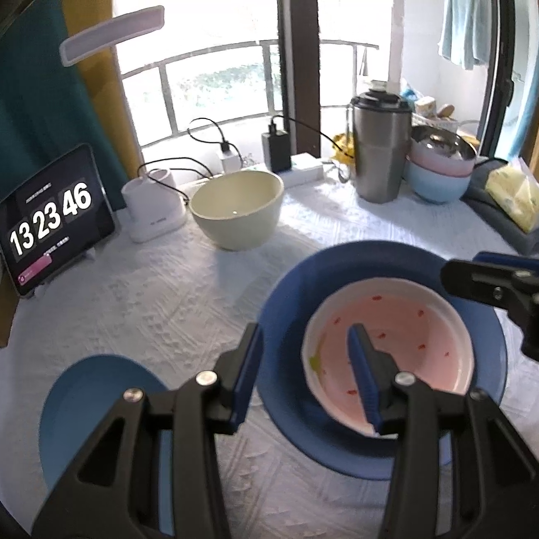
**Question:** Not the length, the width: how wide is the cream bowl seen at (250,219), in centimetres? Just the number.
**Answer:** 10.1

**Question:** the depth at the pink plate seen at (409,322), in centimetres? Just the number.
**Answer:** 19.8

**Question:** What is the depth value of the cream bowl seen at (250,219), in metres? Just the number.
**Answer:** 0.265

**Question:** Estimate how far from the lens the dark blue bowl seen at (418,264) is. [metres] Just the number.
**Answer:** 0.190

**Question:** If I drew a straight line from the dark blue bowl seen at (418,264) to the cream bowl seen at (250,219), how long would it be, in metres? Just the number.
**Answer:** 0.174

